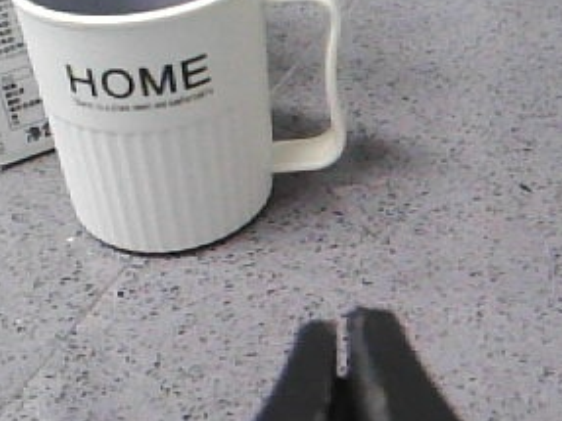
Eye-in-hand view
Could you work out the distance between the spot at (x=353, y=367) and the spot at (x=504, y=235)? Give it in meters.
Approximately 0.252 m
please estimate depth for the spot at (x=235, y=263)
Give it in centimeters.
Approximately 34.2 cm
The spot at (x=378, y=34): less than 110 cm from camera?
Yes
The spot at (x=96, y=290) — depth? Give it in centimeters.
Approximately 33.7 cm
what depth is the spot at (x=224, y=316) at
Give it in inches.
Approximately 12.7 in
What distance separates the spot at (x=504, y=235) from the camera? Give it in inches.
Approximately 13.4 in
